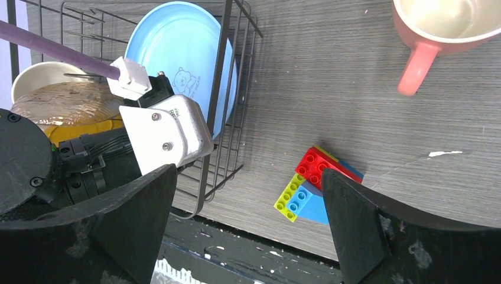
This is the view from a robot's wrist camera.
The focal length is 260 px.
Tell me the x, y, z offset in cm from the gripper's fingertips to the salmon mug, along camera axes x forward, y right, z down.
(8.6, 18.2, -12.5)
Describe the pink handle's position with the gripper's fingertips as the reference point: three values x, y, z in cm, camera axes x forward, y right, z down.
(2.5, 12.1, -7.9)
